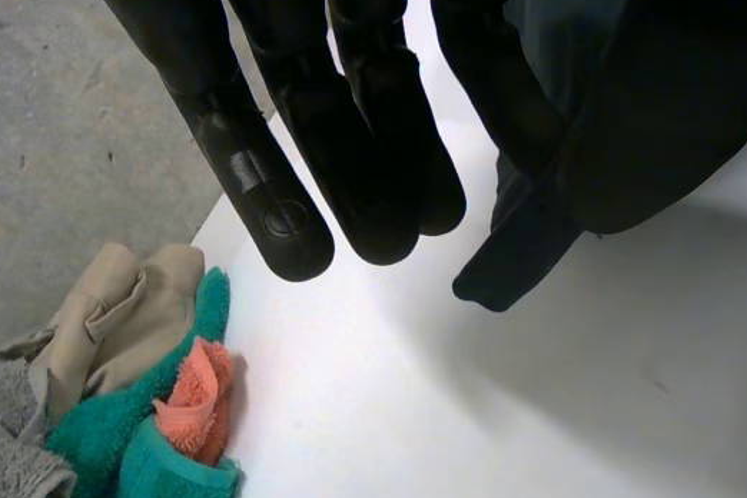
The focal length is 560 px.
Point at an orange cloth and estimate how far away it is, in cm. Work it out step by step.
Position in the image: (198, 401)
Edge pixels: (168, 399), (229, 402)
Size in pixels = sqrt((229 - 168)^2 + (402 - 399)^2) = 61 px
Actual size ≈ 3.0 cm
Depth = focal length * actual size / size in pixels = 560 * 3.0 / 61 = 27.5 cm
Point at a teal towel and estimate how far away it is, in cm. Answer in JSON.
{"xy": [149, 495], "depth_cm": 23.5}
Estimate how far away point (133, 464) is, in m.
0.248
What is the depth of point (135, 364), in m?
0.316
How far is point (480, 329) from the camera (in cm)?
19.2
